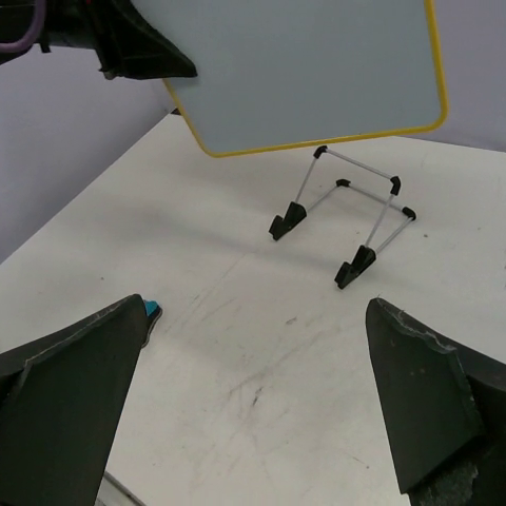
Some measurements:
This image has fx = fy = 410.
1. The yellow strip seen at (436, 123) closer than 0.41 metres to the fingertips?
yes
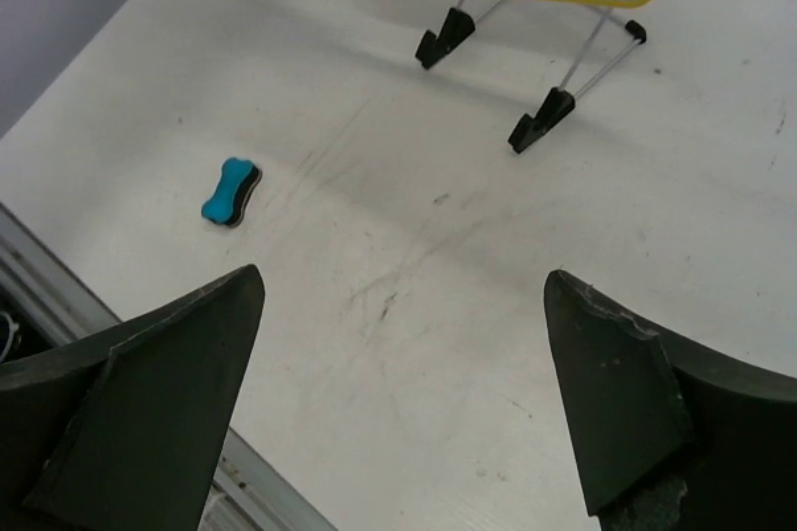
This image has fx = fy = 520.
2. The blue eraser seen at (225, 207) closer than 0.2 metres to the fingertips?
no
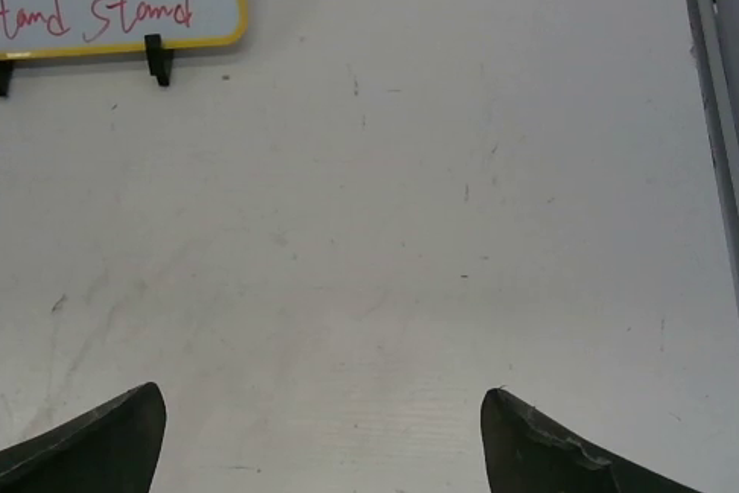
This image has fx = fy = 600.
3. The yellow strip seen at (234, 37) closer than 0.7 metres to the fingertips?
yes
